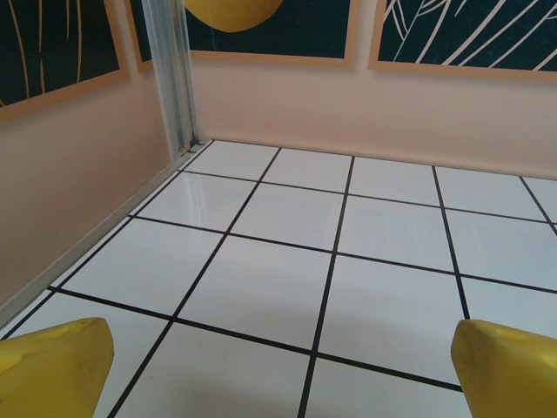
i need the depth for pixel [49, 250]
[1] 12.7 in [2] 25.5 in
1
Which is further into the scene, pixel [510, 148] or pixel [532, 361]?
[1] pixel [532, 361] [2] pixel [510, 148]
2
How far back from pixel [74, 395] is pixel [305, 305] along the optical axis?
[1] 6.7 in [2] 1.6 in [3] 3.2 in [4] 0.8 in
1
